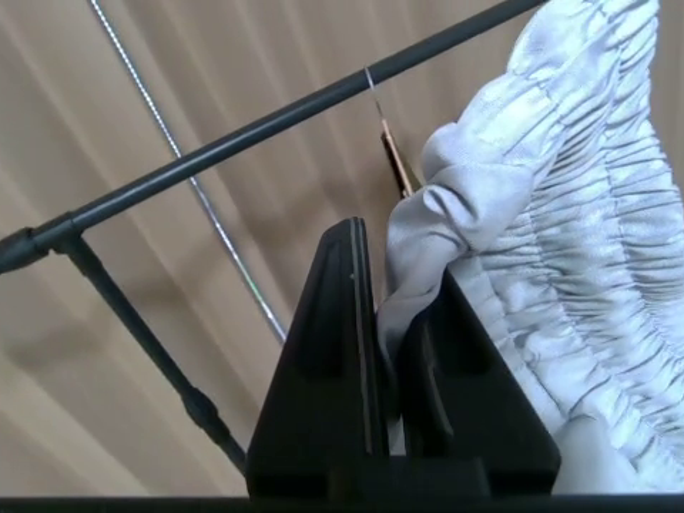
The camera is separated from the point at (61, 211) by 69.2 cm.
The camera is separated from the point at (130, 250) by 79.2 cm.
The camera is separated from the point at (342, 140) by 84.2 cm.
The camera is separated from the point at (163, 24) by 66.2 cm.
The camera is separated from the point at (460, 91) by 92.1 cm.
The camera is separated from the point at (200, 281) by 86.1 cm.
